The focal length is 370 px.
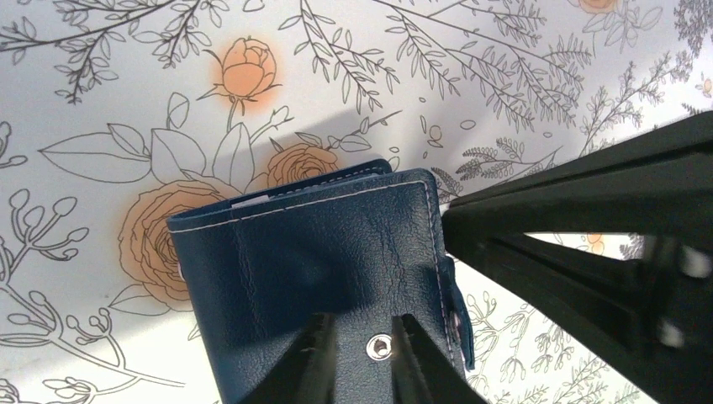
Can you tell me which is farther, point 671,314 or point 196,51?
point 196,51

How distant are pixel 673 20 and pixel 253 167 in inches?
9.39

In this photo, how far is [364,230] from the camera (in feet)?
0.342

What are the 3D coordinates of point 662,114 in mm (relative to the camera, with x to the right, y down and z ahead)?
(173, -49, 204)

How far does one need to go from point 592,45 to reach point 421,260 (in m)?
0.149

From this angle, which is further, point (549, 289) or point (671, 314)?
point (549, 289)

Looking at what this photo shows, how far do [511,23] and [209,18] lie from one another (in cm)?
12.1

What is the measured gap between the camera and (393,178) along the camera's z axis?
103mm

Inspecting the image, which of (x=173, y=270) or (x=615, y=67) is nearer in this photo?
(x=173, y=270)

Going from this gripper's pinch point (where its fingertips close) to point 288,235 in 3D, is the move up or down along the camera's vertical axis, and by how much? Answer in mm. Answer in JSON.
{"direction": "up", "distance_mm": 25}

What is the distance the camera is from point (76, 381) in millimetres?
105

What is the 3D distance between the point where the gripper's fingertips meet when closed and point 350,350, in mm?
18

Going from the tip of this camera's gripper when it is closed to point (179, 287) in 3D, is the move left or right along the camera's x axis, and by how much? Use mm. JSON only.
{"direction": "left", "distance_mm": 58}

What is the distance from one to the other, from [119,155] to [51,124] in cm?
1.7

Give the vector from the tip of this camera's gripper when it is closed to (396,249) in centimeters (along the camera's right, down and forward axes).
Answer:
(0.9, -2.0, 1.2)

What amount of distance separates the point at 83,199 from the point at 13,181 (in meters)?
0.016

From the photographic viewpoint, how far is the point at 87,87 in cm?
9.8

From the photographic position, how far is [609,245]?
197 millimetres

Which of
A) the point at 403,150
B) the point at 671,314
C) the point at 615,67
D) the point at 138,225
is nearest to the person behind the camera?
the point at 671,314

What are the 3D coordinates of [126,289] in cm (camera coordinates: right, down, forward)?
(-6.9, 2.6, 10.7)

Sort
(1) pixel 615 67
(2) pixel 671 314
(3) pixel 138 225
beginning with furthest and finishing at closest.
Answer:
1. (1) pixel 615 67
2. (3) pixel 138 225
3. (2) pixel 671 314

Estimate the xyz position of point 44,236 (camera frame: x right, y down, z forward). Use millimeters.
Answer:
(-85, 10, 98)

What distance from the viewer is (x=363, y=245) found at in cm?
10.5

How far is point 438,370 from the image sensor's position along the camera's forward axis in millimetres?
62

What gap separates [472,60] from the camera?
148 mm

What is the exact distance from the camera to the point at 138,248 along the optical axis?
107 mm

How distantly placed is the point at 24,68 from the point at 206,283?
72 mm
